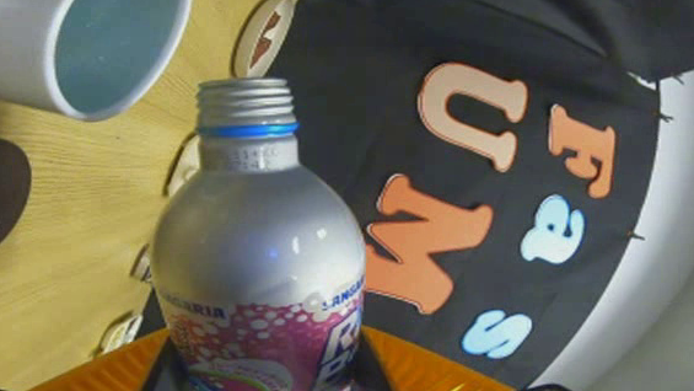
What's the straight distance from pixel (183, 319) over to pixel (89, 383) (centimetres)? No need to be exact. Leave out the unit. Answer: 4
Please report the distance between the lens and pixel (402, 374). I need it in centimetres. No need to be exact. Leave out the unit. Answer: 11
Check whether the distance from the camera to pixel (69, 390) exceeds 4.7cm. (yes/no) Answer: yes
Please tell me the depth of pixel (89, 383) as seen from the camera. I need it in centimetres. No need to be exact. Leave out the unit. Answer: 9
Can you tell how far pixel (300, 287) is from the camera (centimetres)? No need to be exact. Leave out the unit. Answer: 10
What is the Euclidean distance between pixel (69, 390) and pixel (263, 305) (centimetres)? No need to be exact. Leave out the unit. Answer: 7
